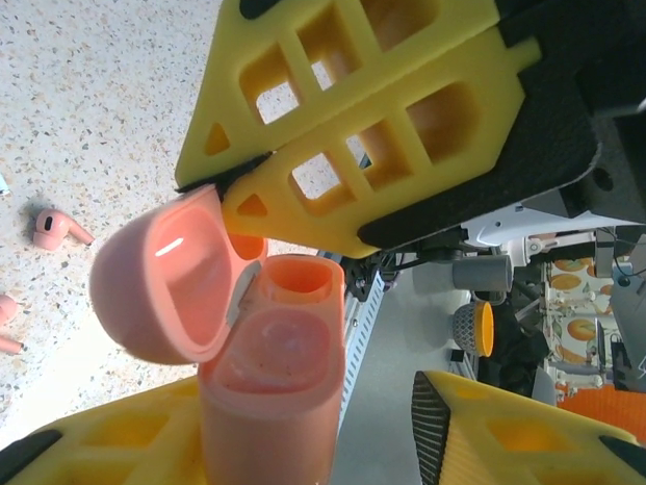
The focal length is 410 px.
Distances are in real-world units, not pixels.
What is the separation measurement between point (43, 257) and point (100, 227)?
0.04 meters

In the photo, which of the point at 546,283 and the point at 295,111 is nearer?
the point at 295,111

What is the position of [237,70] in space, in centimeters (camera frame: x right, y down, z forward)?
(-1.4, -2.9, 6.7)

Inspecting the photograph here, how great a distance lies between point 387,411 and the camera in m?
0.59

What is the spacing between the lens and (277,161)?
0.07 m

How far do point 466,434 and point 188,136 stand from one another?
0.07 metres

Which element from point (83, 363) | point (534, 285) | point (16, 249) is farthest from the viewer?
point (534, 285)

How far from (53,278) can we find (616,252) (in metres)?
1.04

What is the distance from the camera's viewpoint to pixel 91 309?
23.9 centimetres

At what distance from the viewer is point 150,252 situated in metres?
0.05

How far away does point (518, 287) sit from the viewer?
418.2 centimetres

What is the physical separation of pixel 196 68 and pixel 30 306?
8.11 inches

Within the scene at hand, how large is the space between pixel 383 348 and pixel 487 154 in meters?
0.55

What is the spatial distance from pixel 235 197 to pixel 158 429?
0.04 m

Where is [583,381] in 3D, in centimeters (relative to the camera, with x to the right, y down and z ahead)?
(212.6, 113.5, 328.1)

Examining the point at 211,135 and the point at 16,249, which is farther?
the point at 16,249

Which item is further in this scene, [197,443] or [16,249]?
[16,249]

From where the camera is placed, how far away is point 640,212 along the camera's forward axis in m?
0.09

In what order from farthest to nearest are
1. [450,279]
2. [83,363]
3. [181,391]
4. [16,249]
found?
[450,279] → [83,363] → [16,249] → [181,391]

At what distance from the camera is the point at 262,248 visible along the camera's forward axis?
0.291ft

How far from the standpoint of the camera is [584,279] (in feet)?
13.76

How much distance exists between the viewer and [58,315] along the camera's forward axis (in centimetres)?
22.4

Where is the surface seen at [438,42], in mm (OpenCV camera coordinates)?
(16, -29, 57)
